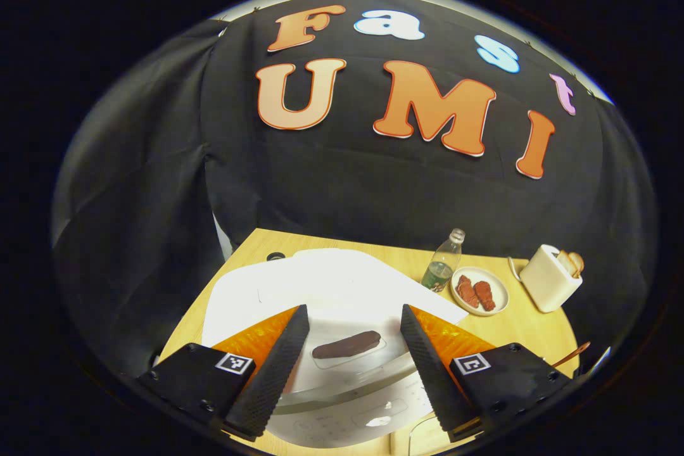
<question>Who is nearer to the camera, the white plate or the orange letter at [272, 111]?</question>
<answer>the white plate</answer>
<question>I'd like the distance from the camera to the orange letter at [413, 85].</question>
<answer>roughly 41.2 centimeters</answer>
